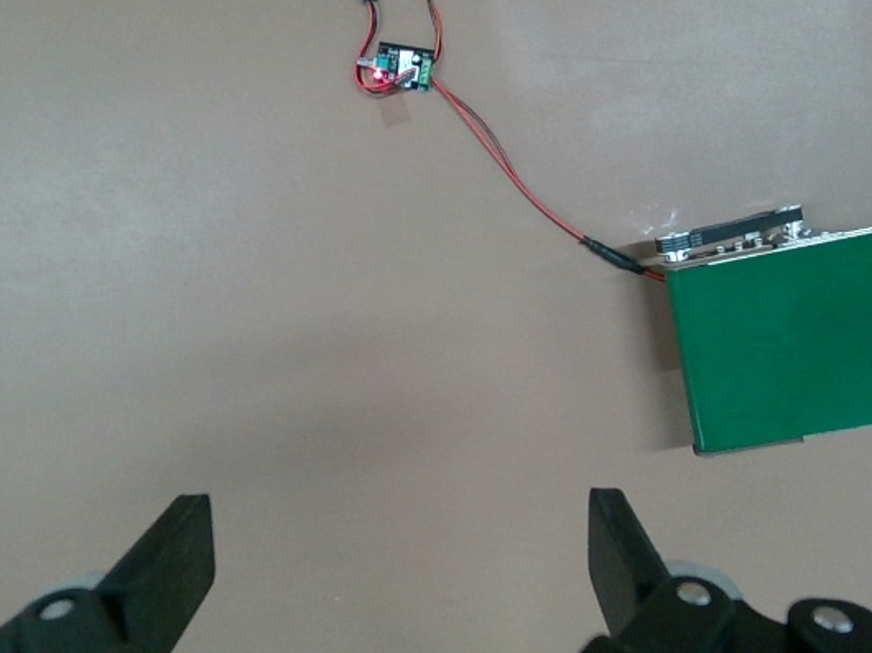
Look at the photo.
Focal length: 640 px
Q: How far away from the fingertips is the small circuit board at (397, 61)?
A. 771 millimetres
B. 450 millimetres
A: B. 450 millimetres
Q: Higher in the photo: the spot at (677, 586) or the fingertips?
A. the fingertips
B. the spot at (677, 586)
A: A. the fingertips
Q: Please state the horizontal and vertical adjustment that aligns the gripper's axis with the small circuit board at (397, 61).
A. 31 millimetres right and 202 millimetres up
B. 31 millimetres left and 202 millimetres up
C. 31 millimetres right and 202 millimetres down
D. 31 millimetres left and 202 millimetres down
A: B. 31 millimetres left and 202 millimetres up
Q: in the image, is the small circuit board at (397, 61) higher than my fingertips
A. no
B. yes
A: B. yes
